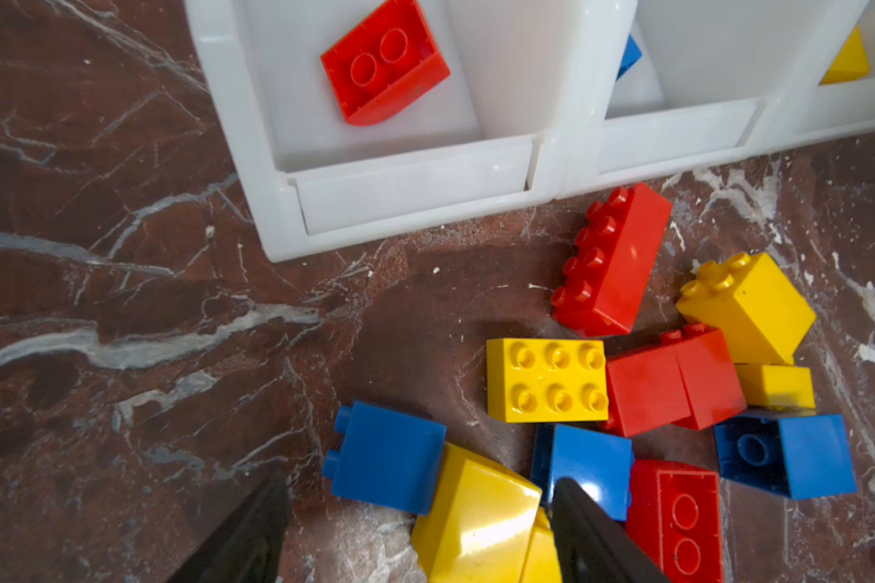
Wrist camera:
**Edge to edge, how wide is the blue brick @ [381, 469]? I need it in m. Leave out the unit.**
0.039

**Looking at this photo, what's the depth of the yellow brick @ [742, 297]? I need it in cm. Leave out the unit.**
17.3

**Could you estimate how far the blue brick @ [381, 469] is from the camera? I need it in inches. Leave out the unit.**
5.6

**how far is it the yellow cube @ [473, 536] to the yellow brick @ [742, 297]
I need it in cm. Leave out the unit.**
15.8

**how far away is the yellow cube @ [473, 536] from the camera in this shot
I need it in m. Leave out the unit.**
0.131

